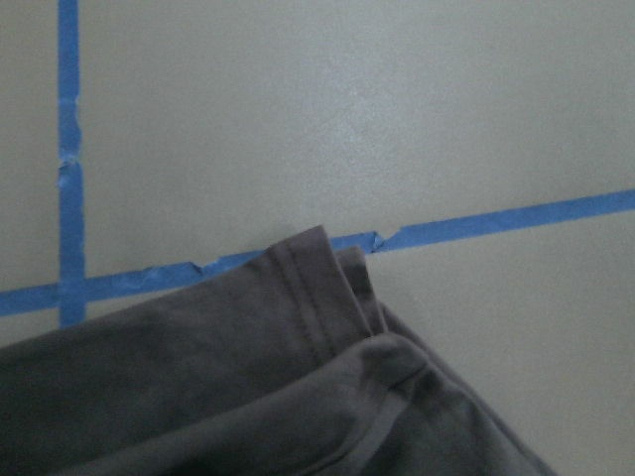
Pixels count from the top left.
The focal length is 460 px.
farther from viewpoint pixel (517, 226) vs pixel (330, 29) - Pixel (330, 29)
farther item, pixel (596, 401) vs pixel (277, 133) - Pixel (277, 133)
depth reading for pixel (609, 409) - 18.2 cm
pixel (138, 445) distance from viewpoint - 16.3 cm
